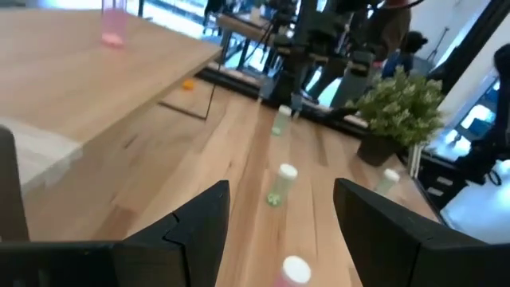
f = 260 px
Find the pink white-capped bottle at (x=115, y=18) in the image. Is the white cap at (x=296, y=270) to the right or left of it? right
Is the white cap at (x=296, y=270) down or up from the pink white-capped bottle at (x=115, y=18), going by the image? down
